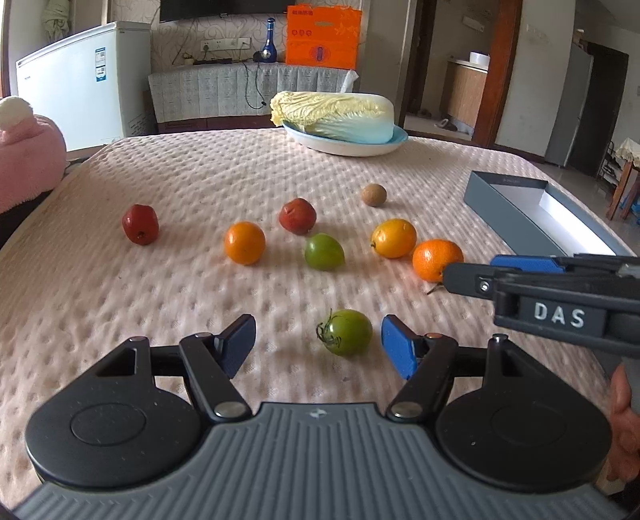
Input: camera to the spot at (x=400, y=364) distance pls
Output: Depth: 11.3 cm.
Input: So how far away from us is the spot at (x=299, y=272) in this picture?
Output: 22.0 cm.
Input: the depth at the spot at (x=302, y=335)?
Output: Roughly 17.6 cm from the viewpoint.
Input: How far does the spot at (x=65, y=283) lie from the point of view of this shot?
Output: It's roughly 17.7 cm from the lens.
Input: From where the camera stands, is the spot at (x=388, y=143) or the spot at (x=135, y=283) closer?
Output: The spot at (x=135, y=283) is closer.
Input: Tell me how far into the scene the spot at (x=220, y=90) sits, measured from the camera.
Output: Its depth is about 146.8 cm.
